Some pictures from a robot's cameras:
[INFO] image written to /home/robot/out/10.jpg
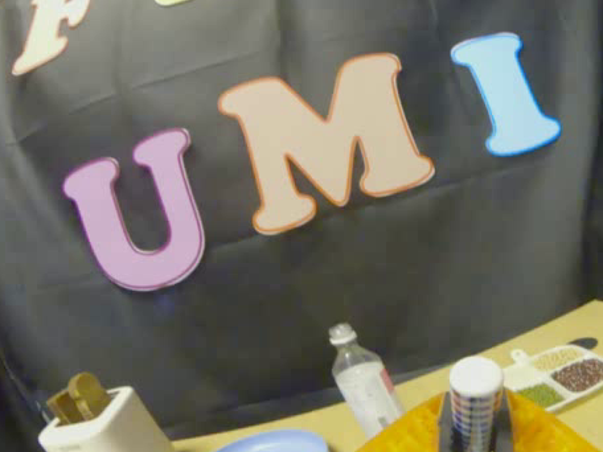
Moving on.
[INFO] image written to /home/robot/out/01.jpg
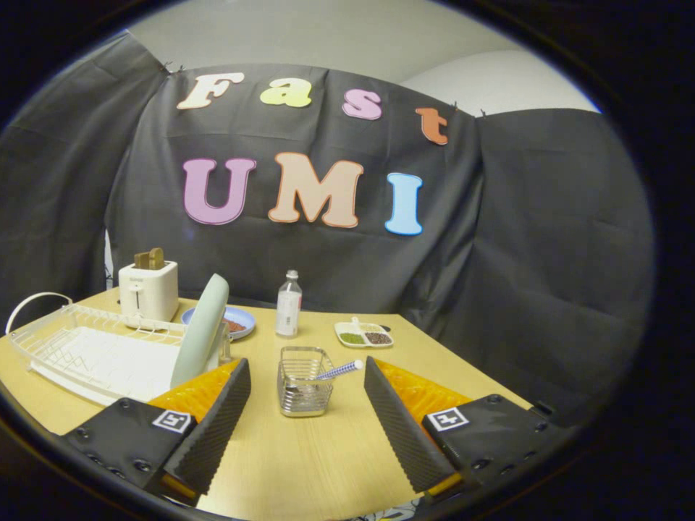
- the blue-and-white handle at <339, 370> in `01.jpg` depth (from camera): 25.7 cm
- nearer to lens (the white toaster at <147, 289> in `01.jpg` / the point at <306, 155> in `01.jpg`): the white toaster at <147, 289> in `01.jpg`
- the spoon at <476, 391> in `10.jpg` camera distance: 8.7 cm
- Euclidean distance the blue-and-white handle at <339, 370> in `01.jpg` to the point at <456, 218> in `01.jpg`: 105.6 cm
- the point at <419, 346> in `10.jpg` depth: 81.3 cm
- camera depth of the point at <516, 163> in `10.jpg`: 79.3 cm
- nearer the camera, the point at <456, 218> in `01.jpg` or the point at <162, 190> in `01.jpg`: the point at <162, 190> in `01.jpg`
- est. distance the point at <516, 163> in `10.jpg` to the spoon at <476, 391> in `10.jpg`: 83.1 cm
